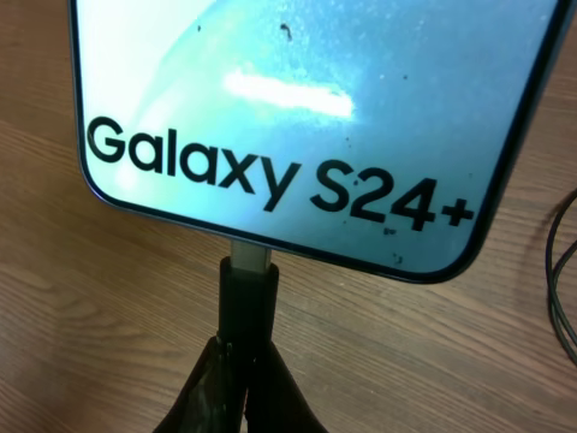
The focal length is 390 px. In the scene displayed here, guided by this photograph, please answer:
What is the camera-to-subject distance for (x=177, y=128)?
0.065 meters

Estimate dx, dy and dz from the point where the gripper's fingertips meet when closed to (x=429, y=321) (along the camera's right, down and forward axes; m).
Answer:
(0.140, 0.064, 0.282)

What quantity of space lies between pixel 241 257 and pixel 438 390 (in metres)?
0.347

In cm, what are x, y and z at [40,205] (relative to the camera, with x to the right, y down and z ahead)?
(-31.9, -1.5, 47.1)

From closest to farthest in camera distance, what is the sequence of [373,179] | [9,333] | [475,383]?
[373,179] → [475,383] → [9,333]

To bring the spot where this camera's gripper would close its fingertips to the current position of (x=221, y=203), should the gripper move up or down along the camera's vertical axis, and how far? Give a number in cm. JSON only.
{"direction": "up", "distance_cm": 3.7}

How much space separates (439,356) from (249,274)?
34.0 centimetres

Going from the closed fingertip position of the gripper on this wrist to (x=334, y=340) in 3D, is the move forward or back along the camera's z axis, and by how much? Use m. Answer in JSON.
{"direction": "forward", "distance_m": 0.289}

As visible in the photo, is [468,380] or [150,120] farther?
[468,380]

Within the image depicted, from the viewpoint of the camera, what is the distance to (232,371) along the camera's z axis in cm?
7.4

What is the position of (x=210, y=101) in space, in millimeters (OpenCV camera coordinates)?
(-13, -19, 62)

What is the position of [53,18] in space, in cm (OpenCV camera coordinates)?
(-35.0, -29.5, 54.4)

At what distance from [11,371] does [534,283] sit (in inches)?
22.03

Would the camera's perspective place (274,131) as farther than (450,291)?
No

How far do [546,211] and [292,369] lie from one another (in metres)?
0.282

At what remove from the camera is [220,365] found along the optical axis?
0.244 feet

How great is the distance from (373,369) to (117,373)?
26.7cm

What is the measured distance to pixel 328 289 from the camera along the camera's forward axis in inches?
15.60

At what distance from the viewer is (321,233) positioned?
6.7 centimetres

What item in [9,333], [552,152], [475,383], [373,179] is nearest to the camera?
[373,179]

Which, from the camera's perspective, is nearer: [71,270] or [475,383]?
[475,383]

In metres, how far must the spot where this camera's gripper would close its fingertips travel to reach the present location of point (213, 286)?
0.330

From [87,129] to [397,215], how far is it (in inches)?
2.22

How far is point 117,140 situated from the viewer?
0.068m

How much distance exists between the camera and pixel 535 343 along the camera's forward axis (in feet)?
1.184

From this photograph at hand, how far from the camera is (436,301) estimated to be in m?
0.380

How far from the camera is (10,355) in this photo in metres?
0.428
